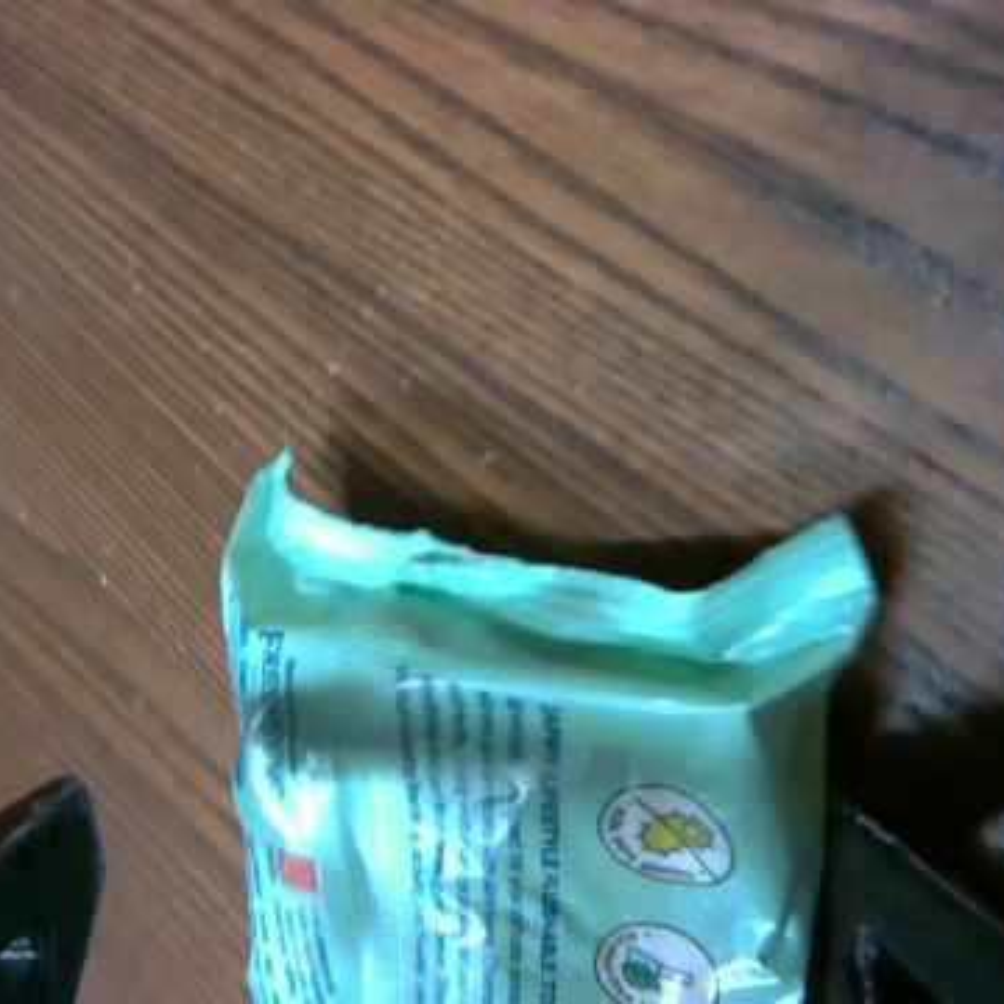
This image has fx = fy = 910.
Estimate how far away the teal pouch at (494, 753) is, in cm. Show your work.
Real size ~ 6.3 cm
Opposite edges: (240, 725), (822, 790)
Size in pixels = sqrt((822 - 240)**2 + (790 - 725)**2) = 586 px
Distance = focal length * real size / size in pixels = 910 * 6.3 / 586 = 9.8 cm
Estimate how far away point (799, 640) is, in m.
0.089
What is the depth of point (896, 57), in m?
0.075
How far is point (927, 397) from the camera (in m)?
0.079
